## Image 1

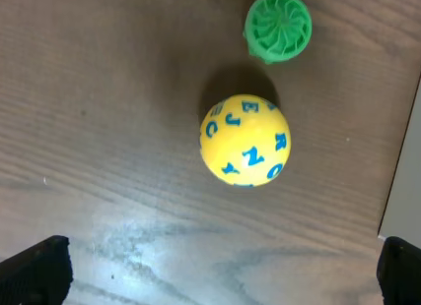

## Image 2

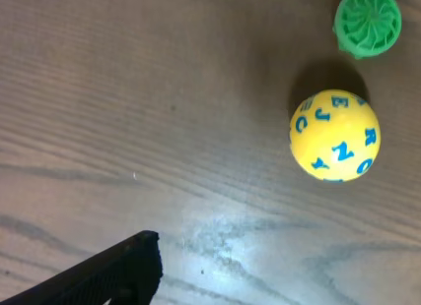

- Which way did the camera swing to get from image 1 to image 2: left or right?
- left
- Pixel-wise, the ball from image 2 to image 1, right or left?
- left
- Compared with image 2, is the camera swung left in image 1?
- no
